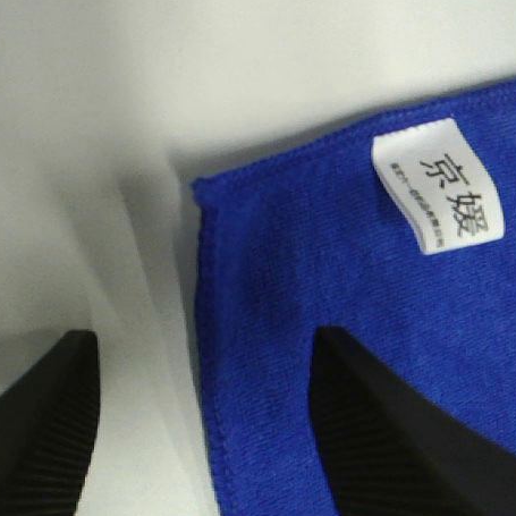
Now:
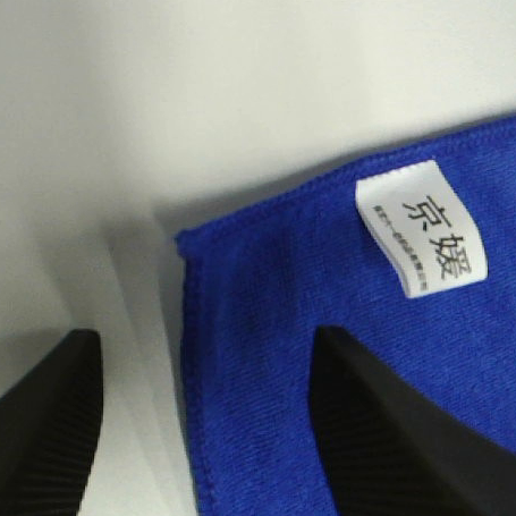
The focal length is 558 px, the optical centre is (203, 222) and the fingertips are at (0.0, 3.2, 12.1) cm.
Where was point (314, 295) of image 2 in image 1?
[328, 252]
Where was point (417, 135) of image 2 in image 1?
[437, 92]
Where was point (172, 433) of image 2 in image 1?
[185, 383]
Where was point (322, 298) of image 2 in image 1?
[336, 256]
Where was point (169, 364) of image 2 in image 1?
[183, 319]
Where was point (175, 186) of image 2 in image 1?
[189, 137]
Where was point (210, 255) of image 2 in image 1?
[225, 206]
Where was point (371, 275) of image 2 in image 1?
[386, 233]
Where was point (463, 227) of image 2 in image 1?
[481, 185]
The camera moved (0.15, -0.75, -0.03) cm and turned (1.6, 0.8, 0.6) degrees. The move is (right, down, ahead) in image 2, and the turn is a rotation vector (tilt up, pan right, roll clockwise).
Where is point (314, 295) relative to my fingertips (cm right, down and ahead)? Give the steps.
Same point in image 1: (328, 252)
Lens distortion: small
Corrected for the turn = (328, 252) rotated by (-1.6, -0.8, -0.6) degrees = (320, 266)
Shift in y = 266 - 295 = -29 px
Pixels from centre = 266 - 222 = 44 px
Depth = (focal length × move down - pixels from centre × move ahead) / shift = (558 × (-0.75) - 44 × (-0.03)) / (-29) = (-418.5 - (-1.32)) / (-29) = -417.18 / (-29) = 14.4 cm
Right of the camera = (x - centre x) × depth / focal length = (314 - 203) × 14.4 / 558 = 2.9 cm
Down from the camera = (y - centre y) × depth / focal length = (295 - 222) × 14.4 / 558 = 1.9 cm
From the fingertips = (right, down, depth) - fingertips = (2.9, 1.9, 14.4) - (0.0, 3.2, 12.1) = (2.9, -1.3, 2.3) cm
Would closing now pinch that exact spot? no
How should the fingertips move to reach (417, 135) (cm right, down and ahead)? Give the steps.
Same point in image 1: (437, 92)
Lens distortion: small
Corrected for the turn = (437, 92) rotated by (-1.6, -0.8, -0.6) degrees = (425, 107)
Shift in y = 107 - 135 = -28 px
Pixels from centre = 107 - 222 = -115 px
Depth = (focal length × move down - pixels from centre × move ahead) / shift = (558 × (-0.75) - (-115) × (-0.03)) / (-28) = (-418.5 - 3.45) / (-28) = -421.95 / (-28) = 15.1 cm
Right of the camera = (x - centre x) × depth / focal length = (417 - 203) × 15.1 / 558 = 5.8 cm
Down from the camera = (y - centre y) × depth / focal length = (135 - 222) × 15.1 / 558 = -2.4 cm
From the fingertips = (right, down, depth) - fingertips = (5.8, -2.4, 15.1) - (0.0, 3.2, 12.1) = (5.8, -5.6, 3.0) cm
Would closing now pinch that exact spot? no
